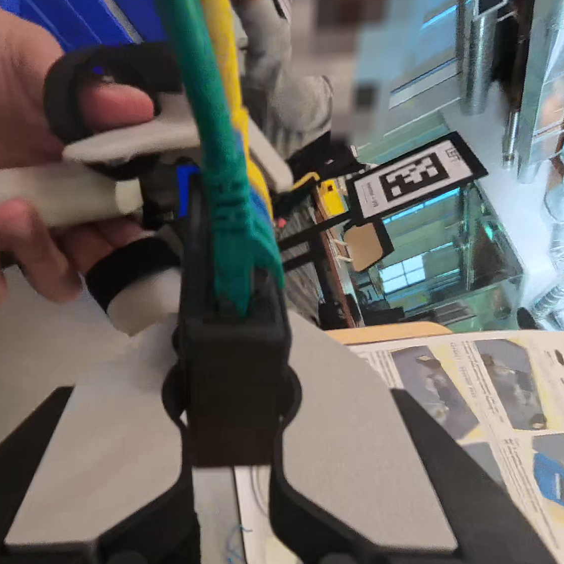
Is the black-and-white marker tag seen at x=416, y=172 or is the surface at x=239, y=534 the farther one from the camera? Format: JSON
Answer: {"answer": "black-and-white marker tag seen at x=416, y=172"}
camera to the surface at x=288, y=242 distance pls
Report lengths in centimetres. Format: JSON
Answer: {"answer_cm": 128.4}
dist the surface at x=269, y=106 to the surface at x=288, y=242, in centimetres? Format: JSON
Answer: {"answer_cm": 39.4}
If I'm looking through this camera, how far away is the printed sheet seen at x=510, y=438, in centimetres? Format: JSON
Answer: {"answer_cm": 49.9}
Depth to the surface at x=554, y=307, please. Report lengths in centimetres. Format: JSON
Answer: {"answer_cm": 528.6}
